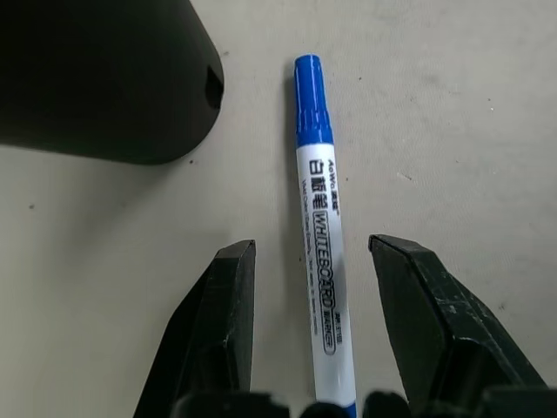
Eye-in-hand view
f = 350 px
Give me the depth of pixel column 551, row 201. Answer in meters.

0.12 meters

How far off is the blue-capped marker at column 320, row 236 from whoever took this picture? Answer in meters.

0.12 meters

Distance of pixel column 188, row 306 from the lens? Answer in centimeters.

7 centimeters

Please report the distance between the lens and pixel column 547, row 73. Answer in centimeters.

12 centimeters

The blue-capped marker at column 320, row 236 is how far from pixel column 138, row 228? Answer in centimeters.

7 centimeters

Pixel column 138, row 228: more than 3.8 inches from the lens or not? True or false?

true

